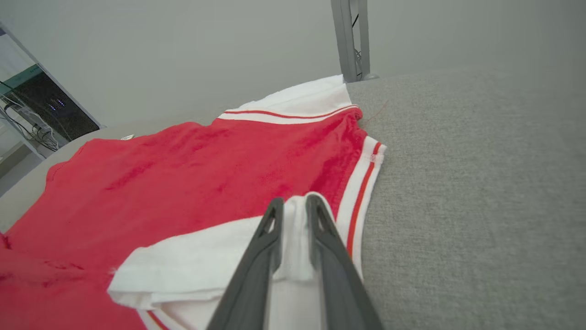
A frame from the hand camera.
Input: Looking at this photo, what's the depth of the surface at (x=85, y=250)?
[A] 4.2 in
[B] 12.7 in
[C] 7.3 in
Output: C
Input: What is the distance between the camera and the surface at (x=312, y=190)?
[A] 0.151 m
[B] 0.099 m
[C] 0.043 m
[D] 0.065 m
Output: A
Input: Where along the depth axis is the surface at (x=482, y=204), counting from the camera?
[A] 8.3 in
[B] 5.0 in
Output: B
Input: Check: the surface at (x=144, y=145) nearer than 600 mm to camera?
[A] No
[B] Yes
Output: B
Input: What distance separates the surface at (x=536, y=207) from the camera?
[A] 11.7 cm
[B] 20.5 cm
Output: A
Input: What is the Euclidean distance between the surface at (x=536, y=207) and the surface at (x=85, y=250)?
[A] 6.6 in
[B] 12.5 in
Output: B
